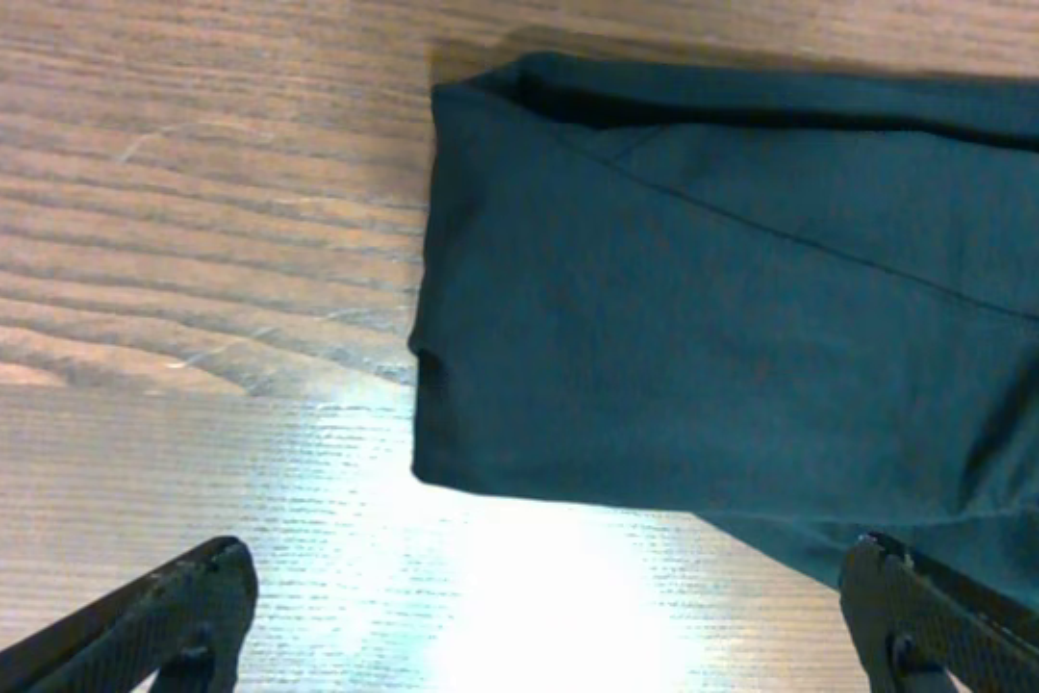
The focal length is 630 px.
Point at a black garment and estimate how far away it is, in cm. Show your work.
Location: (787, 324)
Edges: (779, 559), (809, 75)
Apparent span = √((809 − 779)² + (559 − 75)²) = 485 px
Actual span ≈ 18.6 cm
Distance = focal length × actual span / apparent span = 630 × 18.6 / 485 = 24.2 cm
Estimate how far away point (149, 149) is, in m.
0.206
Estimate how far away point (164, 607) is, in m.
0.073
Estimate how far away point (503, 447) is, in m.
0.233
